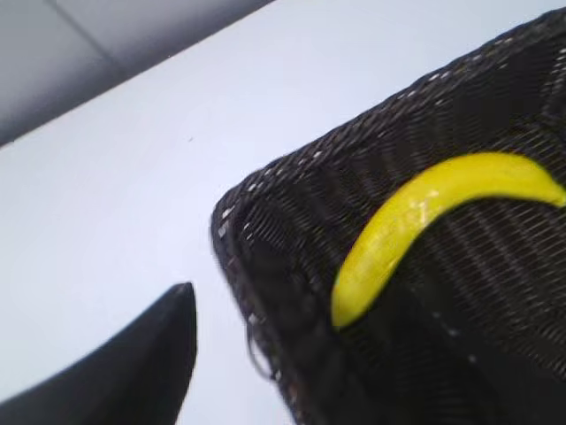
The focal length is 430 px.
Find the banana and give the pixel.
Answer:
[416, 221]

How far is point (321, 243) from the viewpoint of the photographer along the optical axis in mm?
349

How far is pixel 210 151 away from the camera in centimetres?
38.8

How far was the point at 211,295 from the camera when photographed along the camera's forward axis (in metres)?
0.357

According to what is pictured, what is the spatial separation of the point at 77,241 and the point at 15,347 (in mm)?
104

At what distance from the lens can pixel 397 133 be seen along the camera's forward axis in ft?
1.032

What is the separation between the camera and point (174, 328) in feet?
0.323

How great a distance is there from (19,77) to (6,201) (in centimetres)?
12.2

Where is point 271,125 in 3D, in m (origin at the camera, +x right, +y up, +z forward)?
(-0.012, 0.066, 0.383)

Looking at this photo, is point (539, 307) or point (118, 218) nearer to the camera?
point (539, 307)

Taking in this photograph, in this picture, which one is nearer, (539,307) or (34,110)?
(539,307)

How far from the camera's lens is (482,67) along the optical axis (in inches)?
11.64

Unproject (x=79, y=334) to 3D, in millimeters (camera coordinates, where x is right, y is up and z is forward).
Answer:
(-175, -113, 371)

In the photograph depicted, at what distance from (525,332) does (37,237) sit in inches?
16.11

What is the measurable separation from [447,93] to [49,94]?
0.388 meters

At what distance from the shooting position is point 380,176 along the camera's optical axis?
34.1 centimetres

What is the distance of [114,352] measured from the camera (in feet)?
0.269

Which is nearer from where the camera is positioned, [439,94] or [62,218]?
[439,94]
